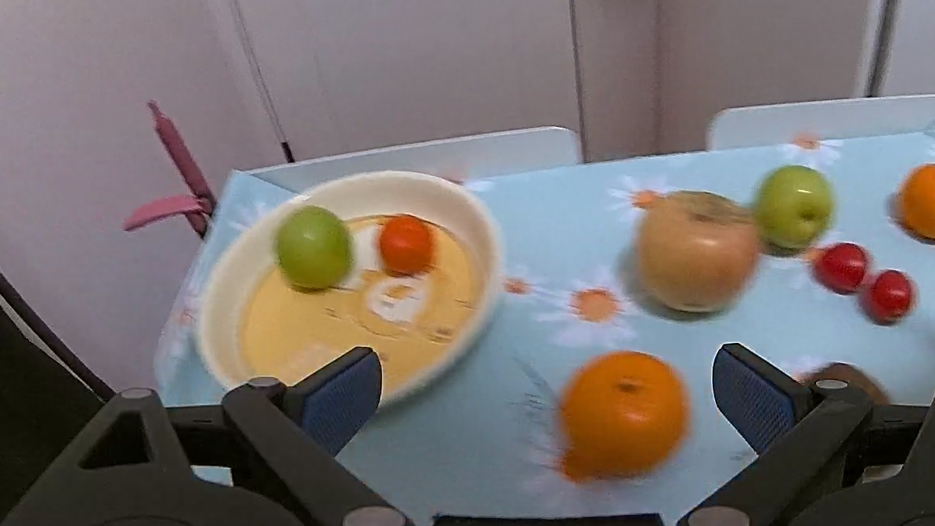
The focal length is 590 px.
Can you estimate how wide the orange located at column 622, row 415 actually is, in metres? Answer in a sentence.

The width of the orange located at column 622, row 415 is 0.060 metres.

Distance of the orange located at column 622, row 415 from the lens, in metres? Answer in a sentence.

The orange located at column 622, row 415 is at a depth of 0.243 metres.

